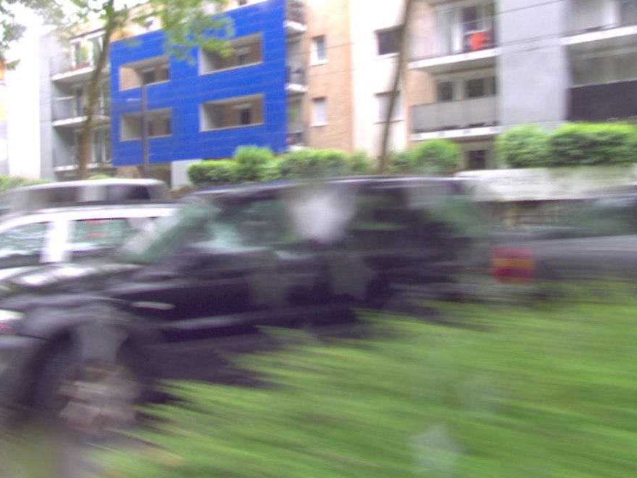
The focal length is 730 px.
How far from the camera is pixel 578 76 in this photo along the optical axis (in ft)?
81.4

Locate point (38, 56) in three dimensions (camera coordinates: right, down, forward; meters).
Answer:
(-20.52, -13.01, 51.53)

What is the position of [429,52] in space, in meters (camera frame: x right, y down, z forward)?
(4.38, -7.18, 28.95)

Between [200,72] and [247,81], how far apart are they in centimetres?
270

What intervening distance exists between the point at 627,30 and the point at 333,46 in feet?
40.7

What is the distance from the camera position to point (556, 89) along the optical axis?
25.3 meters

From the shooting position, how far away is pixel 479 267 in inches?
226

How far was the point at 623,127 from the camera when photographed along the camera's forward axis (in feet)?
68.0

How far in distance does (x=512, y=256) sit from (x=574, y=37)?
22620 millimetres

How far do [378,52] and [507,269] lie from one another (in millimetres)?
27965

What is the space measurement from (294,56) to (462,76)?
27.2ft

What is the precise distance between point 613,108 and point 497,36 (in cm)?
668

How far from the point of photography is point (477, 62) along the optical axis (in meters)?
28.8

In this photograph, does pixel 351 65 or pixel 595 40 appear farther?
pixel 351 65

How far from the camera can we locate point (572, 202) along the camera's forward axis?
7802 mm

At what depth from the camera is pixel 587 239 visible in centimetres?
772

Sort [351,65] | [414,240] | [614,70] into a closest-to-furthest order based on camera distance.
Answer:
[414,240], [614,70], [351,65]

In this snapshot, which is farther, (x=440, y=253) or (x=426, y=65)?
(x=426, y=65)

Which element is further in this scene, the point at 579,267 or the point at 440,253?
the point at 579,267

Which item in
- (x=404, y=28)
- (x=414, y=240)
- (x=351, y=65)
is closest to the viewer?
(x=414, y=240)

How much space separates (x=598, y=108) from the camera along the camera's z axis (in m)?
21.6

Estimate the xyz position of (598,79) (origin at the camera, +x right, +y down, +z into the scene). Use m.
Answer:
(9.15, -5.11, 24.40)

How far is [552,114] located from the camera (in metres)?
25.4
